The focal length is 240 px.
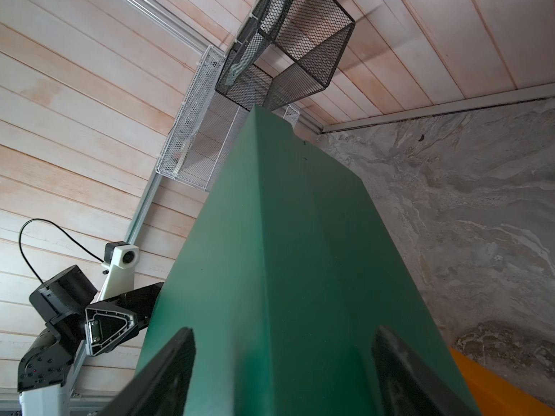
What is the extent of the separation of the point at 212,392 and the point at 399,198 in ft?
1.622

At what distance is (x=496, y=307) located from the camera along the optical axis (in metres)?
0.314

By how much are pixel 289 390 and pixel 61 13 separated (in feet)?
2.816

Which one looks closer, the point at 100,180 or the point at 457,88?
the point at 457,88

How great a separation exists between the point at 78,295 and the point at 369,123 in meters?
0.729

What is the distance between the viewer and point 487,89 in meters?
0.425

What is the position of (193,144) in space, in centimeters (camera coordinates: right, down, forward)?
(-22.5, -16.0, 65.8)

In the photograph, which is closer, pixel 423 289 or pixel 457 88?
pixel 423 289

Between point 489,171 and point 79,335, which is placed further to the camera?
point 79,335

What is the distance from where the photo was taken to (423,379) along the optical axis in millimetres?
66

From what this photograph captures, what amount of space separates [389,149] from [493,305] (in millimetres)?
355

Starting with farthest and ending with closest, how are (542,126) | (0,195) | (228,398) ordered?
(0,195)
(542,126)
(228,398)

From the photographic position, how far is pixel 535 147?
0.331 m

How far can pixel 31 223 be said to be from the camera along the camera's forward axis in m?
0.633

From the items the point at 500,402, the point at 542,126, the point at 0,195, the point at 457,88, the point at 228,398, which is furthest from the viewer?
the point at 0,195

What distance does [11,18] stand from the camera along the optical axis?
1.814 ft

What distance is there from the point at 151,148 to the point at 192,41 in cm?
29.6

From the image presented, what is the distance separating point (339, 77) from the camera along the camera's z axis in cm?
57.6

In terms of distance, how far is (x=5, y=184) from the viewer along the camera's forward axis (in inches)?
23.74

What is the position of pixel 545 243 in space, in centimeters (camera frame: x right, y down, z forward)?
(33.8, 4.2, 29.3)

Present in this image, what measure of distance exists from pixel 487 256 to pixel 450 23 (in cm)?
33.5

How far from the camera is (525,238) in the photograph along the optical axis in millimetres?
310

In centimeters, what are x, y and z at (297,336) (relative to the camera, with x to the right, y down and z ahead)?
(0.8, 4.8, 9.7)
